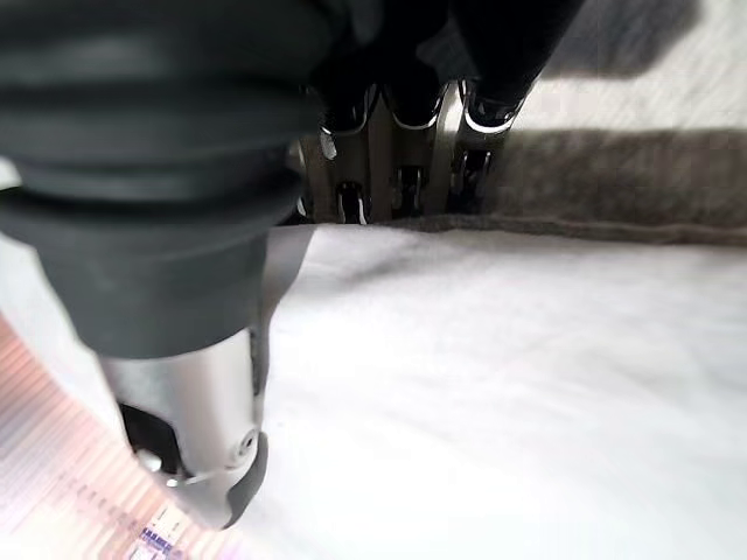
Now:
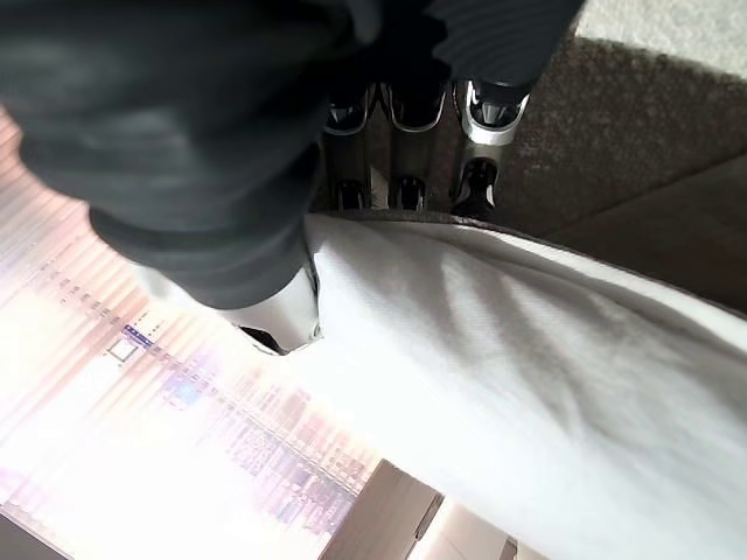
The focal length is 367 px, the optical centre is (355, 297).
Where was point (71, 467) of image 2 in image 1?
out of view
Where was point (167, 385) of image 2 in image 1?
out of view
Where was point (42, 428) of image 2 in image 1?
out of view
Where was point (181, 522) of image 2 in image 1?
out of view
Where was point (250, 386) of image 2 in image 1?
out of view
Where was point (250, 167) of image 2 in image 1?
on the gripper
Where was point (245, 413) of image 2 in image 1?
out of view
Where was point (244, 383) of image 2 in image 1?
out of view
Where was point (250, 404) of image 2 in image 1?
out of view
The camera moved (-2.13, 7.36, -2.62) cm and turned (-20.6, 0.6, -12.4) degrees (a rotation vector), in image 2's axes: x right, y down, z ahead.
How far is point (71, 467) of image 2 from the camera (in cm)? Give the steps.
In image 1: out of view, so can't triangulate
Estimated depth ≈ 74.7 cm
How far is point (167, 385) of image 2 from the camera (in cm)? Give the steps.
In image 1: out of view, so can't triangulate
Estimated depth ≈ 82.6 cm
